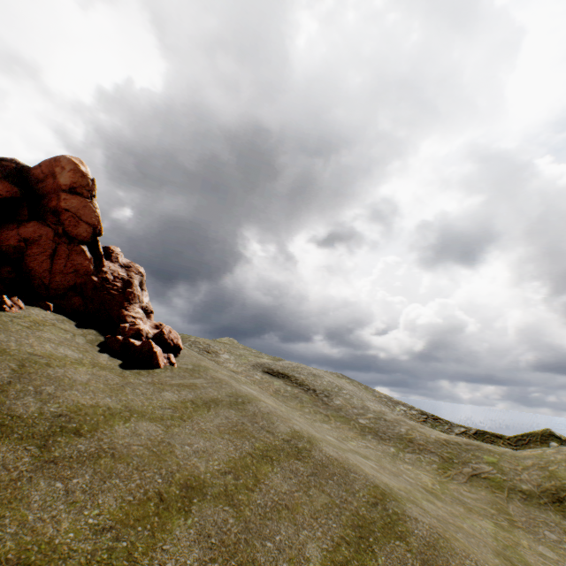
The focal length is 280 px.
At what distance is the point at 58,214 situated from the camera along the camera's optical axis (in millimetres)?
13961

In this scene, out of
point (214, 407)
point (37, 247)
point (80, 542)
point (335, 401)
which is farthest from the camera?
point (335, 401)

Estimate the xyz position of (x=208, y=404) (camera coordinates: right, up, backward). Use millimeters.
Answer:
(-2818, -4586, -10672)

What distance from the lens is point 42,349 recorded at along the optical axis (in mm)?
9570

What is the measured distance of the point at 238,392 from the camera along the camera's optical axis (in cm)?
1255

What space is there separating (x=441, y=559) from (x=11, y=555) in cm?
870

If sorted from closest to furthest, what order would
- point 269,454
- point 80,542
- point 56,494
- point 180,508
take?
point 80,542
point 56,494
point 180,508
point 269,454

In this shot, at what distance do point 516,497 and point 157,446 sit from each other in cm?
2224

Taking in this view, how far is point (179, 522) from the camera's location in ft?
18.7

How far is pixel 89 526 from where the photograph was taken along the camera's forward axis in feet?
16.4

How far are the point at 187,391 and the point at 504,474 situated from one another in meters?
22.8

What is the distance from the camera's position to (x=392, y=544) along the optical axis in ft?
22.4

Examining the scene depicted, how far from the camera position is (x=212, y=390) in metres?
11.9

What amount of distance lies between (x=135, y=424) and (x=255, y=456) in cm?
358

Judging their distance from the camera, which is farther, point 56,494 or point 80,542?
point 56,494

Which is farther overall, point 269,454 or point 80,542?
point 269,454

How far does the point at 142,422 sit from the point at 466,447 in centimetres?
2562

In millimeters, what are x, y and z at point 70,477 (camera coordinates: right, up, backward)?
(-4286, -3912, -5703)

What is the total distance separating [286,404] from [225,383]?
1494 centimetres

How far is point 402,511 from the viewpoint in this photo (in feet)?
26.2

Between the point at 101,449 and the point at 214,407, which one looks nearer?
the point at 101,449

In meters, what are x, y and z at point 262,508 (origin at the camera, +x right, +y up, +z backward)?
(-0.49, -5.36, -6.74)

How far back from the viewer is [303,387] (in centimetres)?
3212
